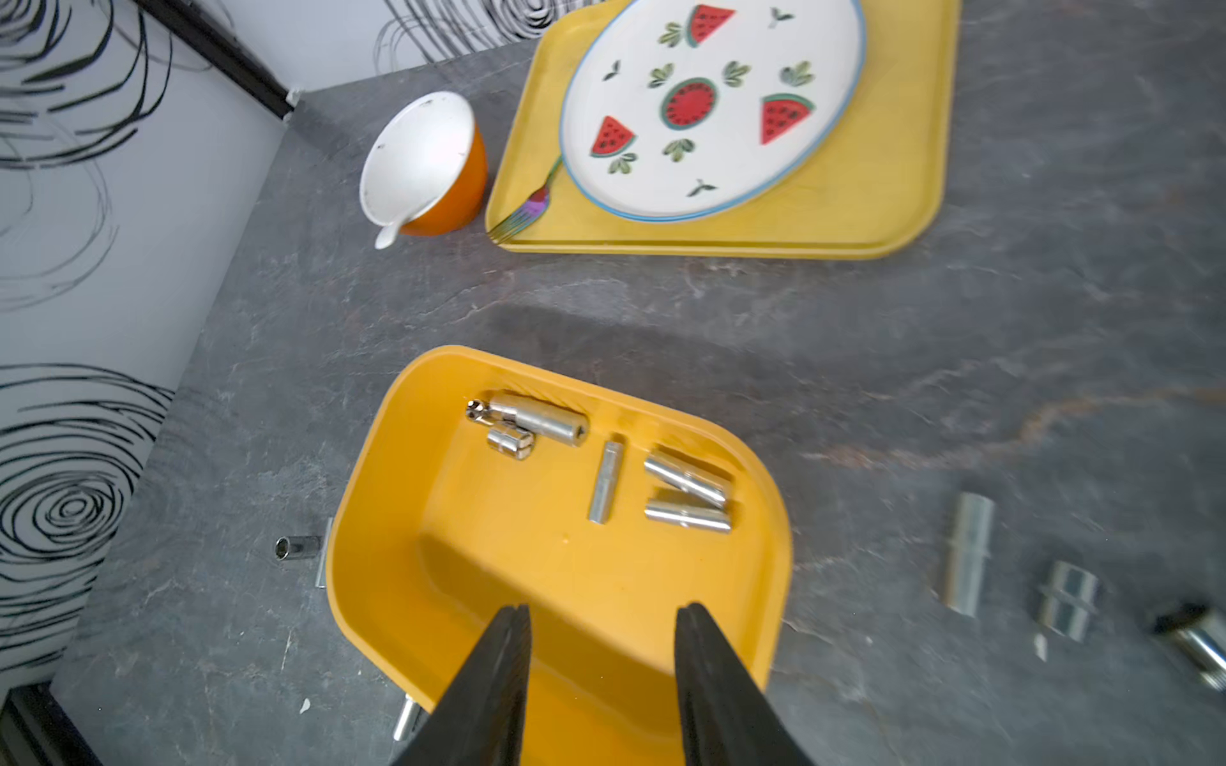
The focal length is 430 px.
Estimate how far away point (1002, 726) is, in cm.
17.6
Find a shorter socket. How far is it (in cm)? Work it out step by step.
Pixel: (666, 512)
Edges: (645, 509), (730, 522)
Apparent size = √((730 − 645)² + (522 − 509)²) = 86 px
Real size ≈ 4.5 cm
Depth = focal length × real size ÷ apparent size = 430 × 4.5 ÷ 86 = 22.5 cm
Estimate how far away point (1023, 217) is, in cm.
22.0
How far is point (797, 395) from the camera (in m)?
0.240
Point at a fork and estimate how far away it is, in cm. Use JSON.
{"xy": [530, 211], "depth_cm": 34.9}
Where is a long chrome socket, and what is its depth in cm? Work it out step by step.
Pixel: (670, 469)
Edges: (646, 458), (728, 496)
Apparent size = √((728 − 646)² + (496 − 458)²) = 90 px
Real size ≈ 4.8 cm
Depth = focal length × real size ÷ apparent size = 430 × 4.8 ÷ 90 = 22.9 cm
